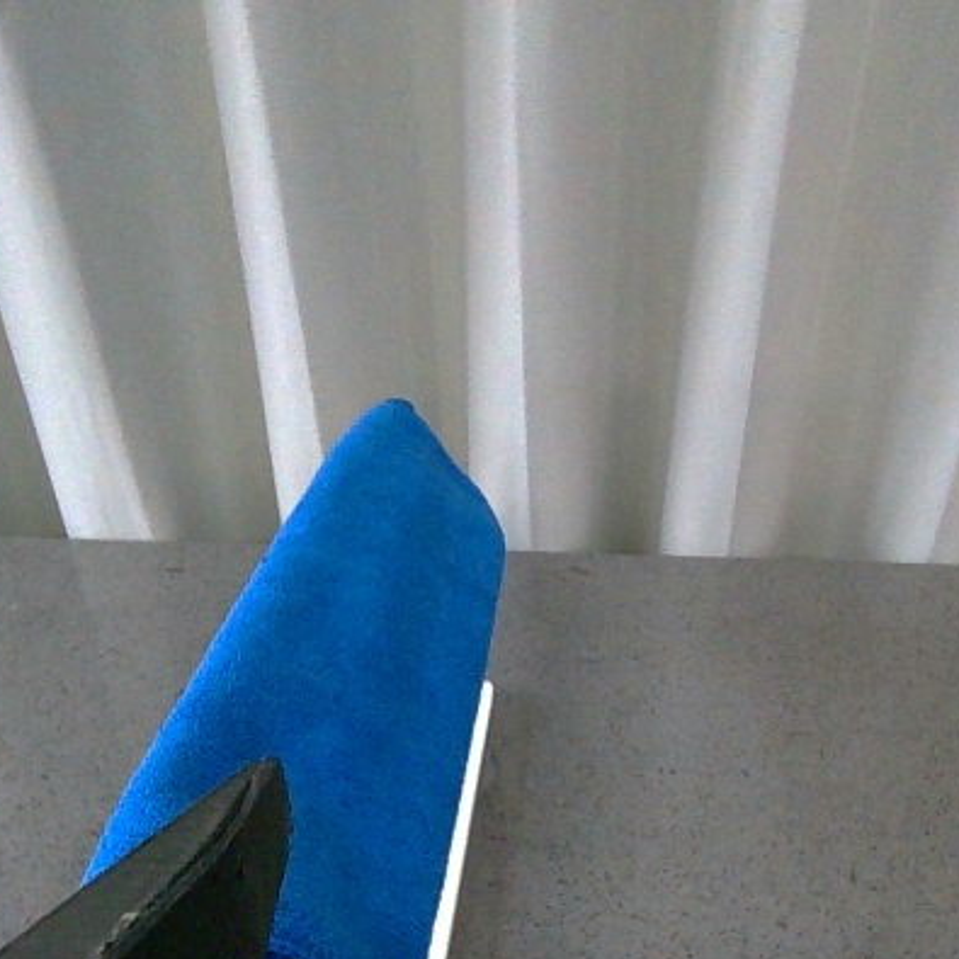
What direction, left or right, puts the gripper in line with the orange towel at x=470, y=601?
This image doesn't seem to have an orange towel in it.
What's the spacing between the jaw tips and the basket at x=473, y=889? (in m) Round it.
I don't see any basket in this image.
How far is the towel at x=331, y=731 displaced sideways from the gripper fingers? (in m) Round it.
Best guess: 0.09 meters left.
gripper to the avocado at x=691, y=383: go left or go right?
The camera can't see the avocado from here.
